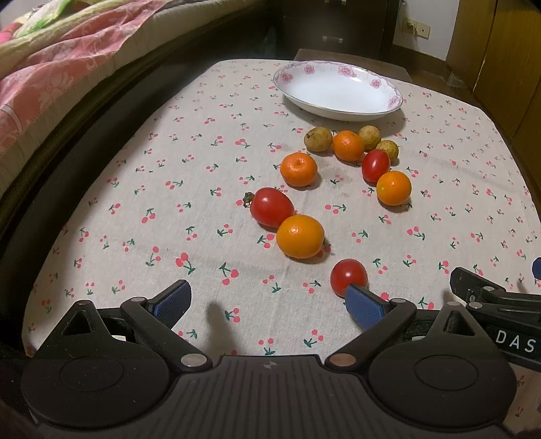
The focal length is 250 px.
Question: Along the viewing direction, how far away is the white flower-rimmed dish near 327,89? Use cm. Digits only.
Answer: 34

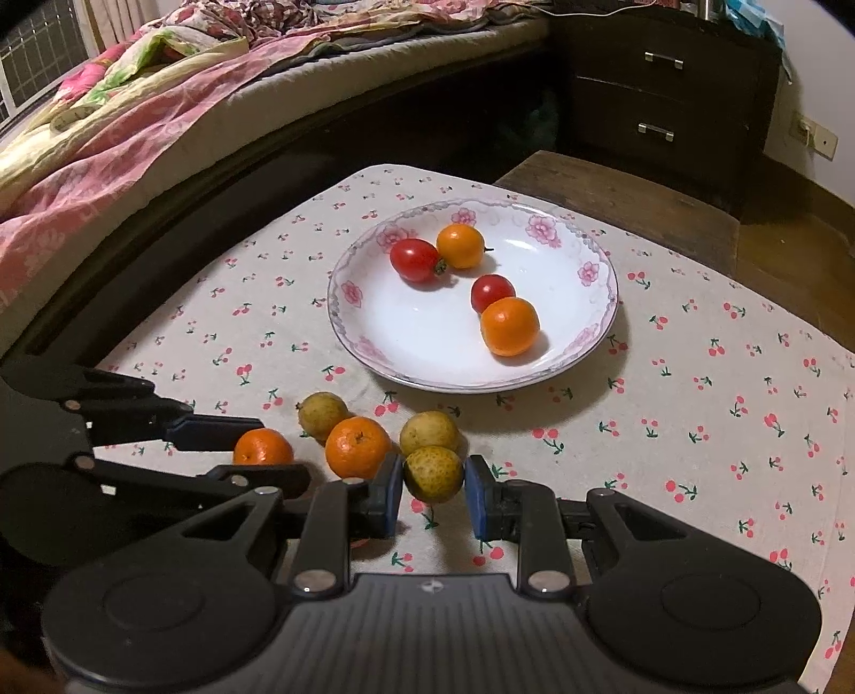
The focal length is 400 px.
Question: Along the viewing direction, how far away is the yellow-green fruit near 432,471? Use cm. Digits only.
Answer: 14

